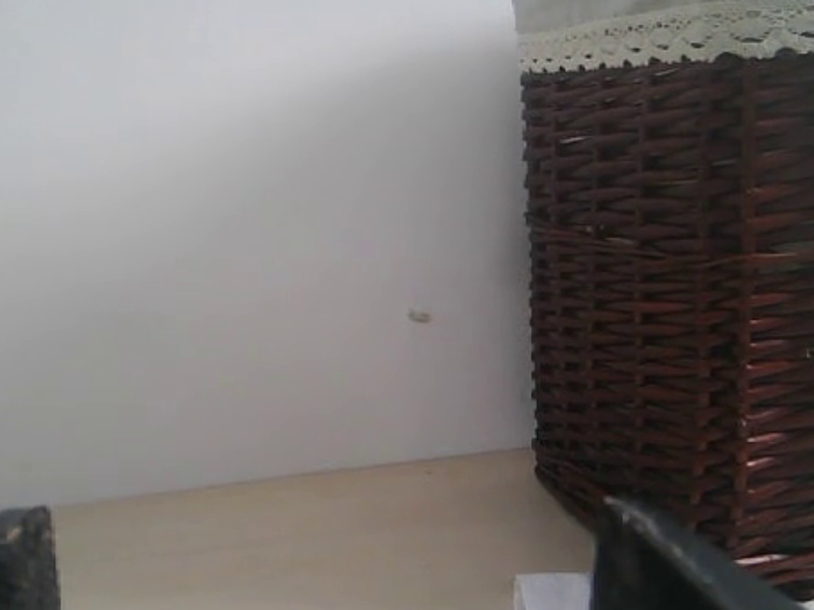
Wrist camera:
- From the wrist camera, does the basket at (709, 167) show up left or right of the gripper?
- For the basket at (709, 167), it's right.
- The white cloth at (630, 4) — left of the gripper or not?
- No
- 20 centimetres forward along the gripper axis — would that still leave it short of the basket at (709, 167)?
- Yes
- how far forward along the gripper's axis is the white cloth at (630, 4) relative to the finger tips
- Estimated 37.0 centimetres.
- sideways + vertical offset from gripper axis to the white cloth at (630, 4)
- You'd move 15.6 centimetres to the right and 7.0 centimetres up.
